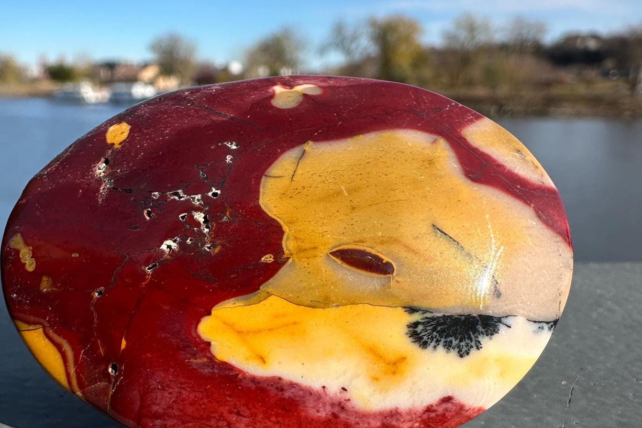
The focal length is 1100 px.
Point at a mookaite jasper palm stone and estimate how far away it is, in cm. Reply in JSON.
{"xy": [288, 267], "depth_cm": 12.3}
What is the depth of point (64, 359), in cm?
12.9
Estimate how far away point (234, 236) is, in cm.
12.5
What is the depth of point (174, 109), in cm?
13.5
